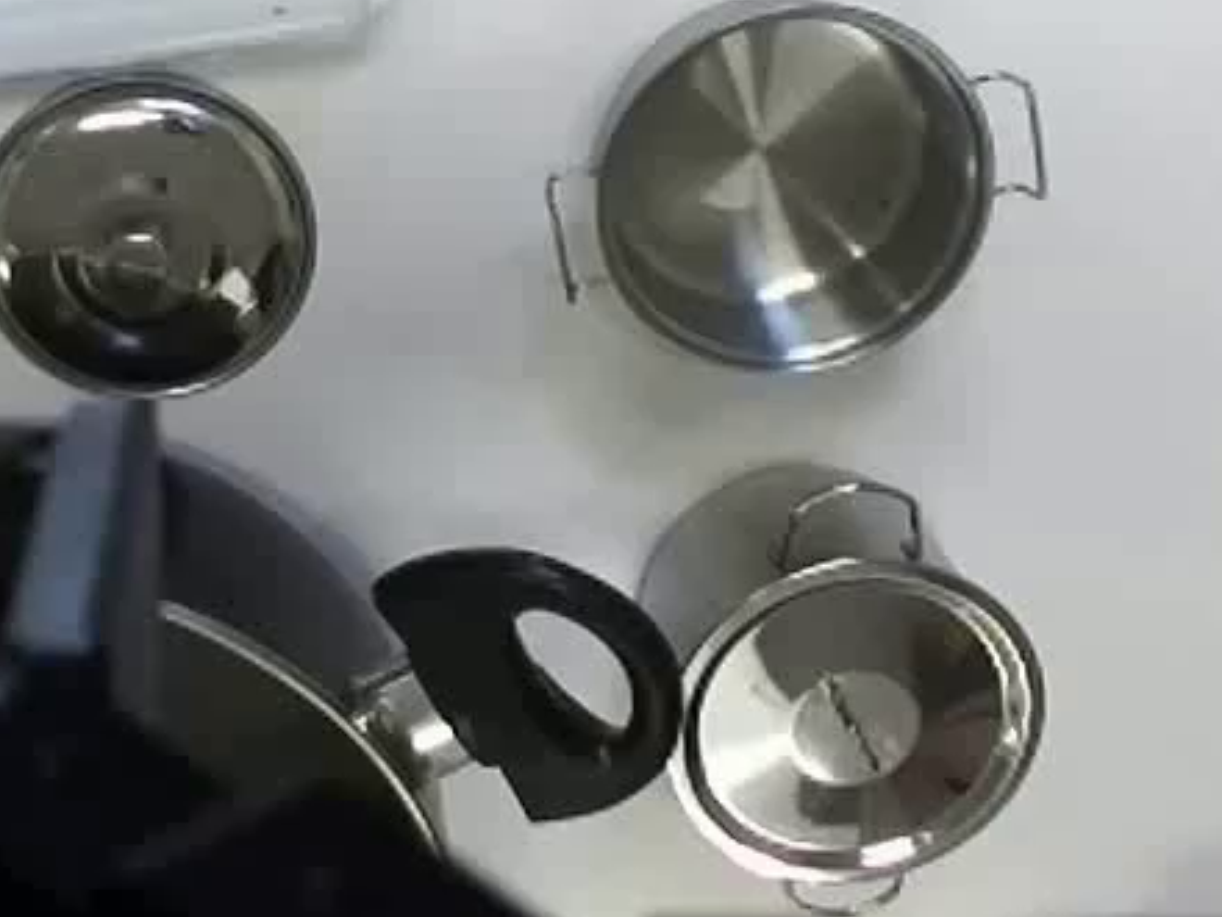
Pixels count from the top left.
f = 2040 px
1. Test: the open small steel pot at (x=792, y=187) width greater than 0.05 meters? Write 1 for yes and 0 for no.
1
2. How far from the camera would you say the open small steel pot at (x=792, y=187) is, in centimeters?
53.8 centimeters.
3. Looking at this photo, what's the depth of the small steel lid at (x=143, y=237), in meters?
0.550 meters.
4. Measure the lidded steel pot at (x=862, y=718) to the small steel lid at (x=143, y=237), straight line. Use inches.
9.1 inches.
